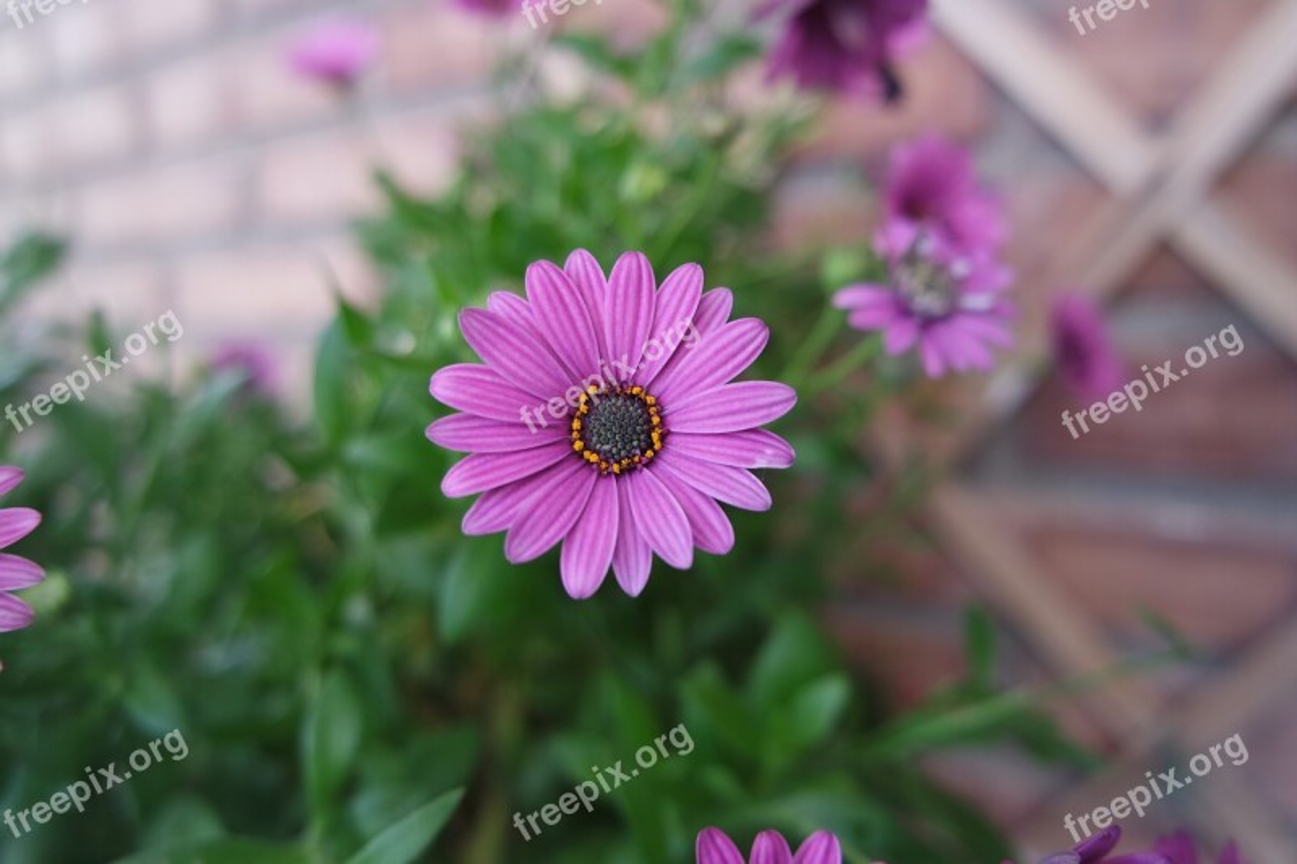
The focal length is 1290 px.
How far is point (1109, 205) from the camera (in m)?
0.389
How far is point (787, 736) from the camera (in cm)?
28.9
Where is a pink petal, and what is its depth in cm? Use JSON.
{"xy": [490, 435], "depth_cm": 20.2}
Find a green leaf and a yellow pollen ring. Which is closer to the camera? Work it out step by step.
Green leaf: pixel (331, 739), depth: about 27.4 cm
Yellow pollen ring: pixel (628, 461), depth: about 20.8 cm
Compare the depths: 20.8 < 27.4
Closer: yellow pollen ring
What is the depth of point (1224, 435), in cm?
39.0
